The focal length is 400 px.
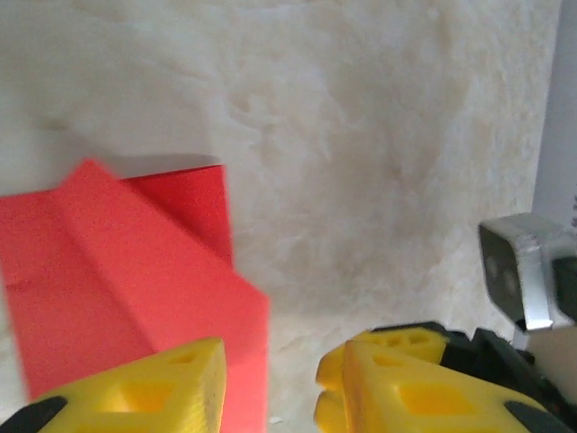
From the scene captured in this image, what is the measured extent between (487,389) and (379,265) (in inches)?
9.45

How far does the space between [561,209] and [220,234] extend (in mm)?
606

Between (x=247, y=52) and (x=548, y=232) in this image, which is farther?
(x=247, y=52)

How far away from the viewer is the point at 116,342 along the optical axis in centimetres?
16.5

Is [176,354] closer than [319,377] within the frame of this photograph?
Yes

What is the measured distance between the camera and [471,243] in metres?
0.430

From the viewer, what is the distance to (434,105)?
0.335 metres

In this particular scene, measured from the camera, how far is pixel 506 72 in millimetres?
445

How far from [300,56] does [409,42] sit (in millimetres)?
120

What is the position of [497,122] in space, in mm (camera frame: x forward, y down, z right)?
(444, -105, 232)

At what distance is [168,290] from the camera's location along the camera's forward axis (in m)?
0.167

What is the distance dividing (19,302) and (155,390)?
0.325 feet

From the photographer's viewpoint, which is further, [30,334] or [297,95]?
[297,95]

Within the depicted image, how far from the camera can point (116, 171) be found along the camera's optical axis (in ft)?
0.516

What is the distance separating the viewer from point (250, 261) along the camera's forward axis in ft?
0.699

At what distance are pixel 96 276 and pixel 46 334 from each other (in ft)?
0.088

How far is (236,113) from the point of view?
0.195 m

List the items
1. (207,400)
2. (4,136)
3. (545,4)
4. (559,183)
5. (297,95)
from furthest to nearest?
(559,183) > (545,4) > (297,95) > (4,136) > (207,400)

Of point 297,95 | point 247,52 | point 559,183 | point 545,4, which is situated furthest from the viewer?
point 559,183

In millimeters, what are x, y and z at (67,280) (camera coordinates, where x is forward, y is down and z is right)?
(149, 24, -84)

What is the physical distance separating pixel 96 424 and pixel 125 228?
107 mm

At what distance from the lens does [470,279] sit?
440 mm

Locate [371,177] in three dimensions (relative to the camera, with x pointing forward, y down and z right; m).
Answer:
(0.283, -0.027, 0.059)
